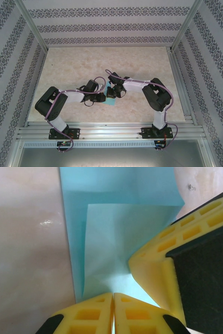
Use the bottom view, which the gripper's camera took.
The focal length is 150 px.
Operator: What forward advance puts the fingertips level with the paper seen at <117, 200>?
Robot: 2.6 cm
